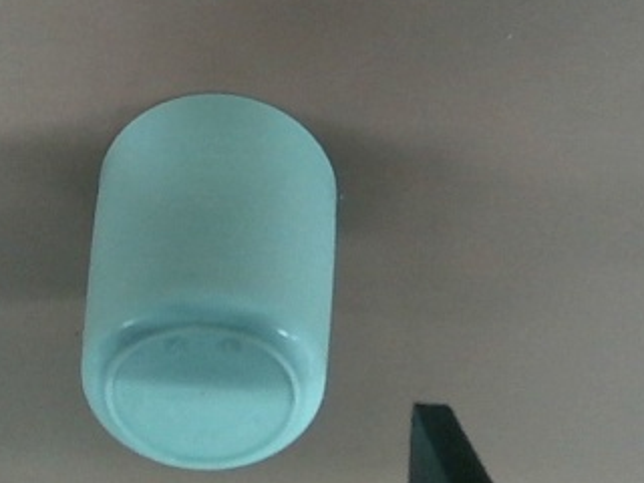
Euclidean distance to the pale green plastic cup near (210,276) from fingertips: 3.1cm
